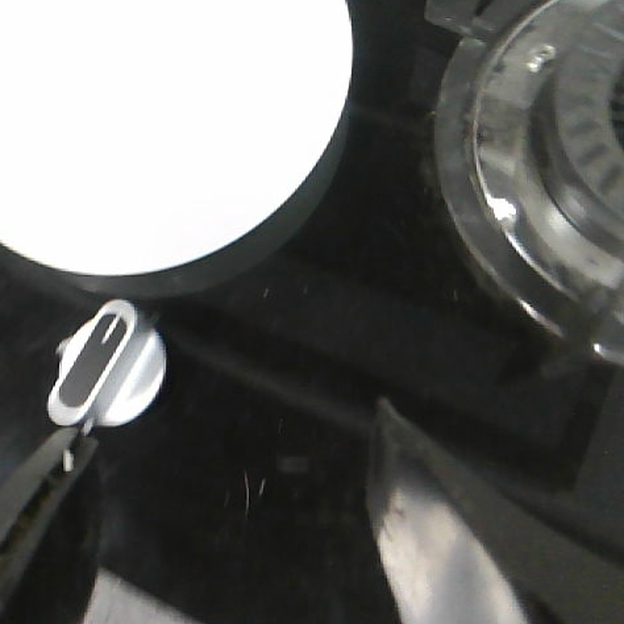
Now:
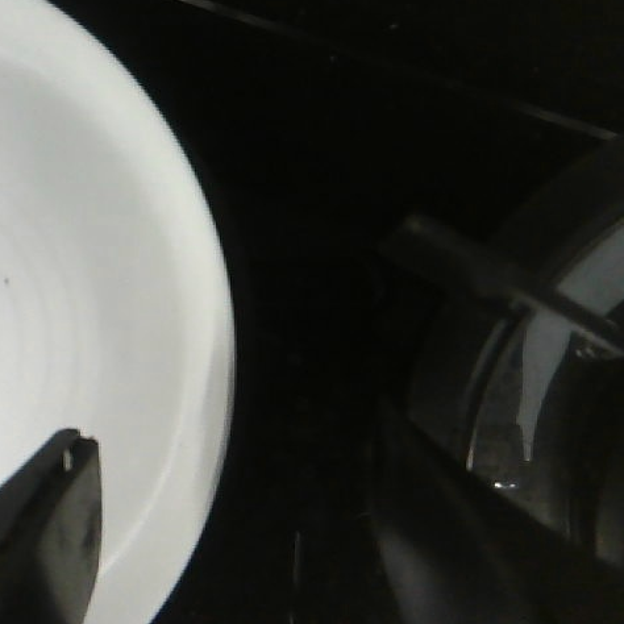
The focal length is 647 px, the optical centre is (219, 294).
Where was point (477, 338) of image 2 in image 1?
[477, 60]
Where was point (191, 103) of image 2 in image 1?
out of view
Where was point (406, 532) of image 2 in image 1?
on the gripper
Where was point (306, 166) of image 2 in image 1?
out of view
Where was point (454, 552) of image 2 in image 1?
on the gripper
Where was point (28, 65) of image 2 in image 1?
out of view
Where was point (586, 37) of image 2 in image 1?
out of view
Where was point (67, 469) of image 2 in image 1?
on the gripper
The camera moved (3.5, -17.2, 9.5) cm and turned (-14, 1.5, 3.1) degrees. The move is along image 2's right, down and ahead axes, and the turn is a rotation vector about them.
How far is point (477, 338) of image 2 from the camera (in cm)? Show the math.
Same point in image 1: (477, 60)
Lens distortion: small
Corrected for the turn = (477, 60) rotated by (14, -1.5, -3.1) degrees = (472, -152)
Disparity in y = -152 - 338 = -490 px
Pixels from centre = -152 - 294 = -446 px
Depth = (focal length · move down - pixels from centre · move ahead) / disparity = (647 · (-17.2) - (-446) · 9.5) / (-490) = (-11128.4 - (-4237)) / (-490) = -6891.4 / (-490) = 14.1 cm
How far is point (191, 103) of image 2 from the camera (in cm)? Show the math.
Same point in image 1: out of view, so can't triangulate
Depth by eye ≈ 15.8 cm
